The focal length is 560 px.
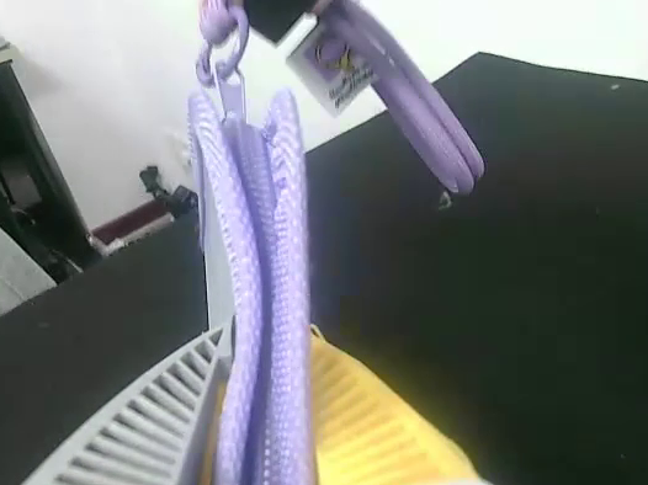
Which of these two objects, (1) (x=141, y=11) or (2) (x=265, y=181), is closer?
(2) (x=265, y=181)

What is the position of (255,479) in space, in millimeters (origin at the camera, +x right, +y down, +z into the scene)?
(-12, 42, 98)

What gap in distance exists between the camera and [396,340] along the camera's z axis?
0.36 m

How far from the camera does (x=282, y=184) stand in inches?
4.68

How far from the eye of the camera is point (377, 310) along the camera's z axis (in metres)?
0.39

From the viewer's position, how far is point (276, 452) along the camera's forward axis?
3.88 inches

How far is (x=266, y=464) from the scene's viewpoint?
0.10 m

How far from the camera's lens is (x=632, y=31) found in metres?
0.62

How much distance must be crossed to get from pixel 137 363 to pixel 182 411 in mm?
305

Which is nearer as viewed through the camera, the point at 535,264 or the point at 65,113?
the point at 535,264

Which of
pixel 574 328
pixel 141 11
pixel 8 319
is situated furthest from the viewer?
pixel 141 11

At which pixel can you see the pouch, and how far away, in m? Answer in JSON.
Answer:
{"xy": [256, 268], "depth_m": 0.112}

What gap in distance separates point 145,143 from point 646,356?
5.488 feet

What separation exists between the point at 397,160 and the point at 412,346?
0.25m

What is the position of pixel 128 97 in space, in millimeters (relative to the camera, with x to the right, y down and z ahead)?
(-587, -435, 1671)

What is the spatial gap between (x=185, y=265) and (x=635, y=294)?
331 mm

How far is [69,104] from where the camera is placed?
1624 mm

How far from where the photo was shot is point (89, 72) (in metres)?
1.61
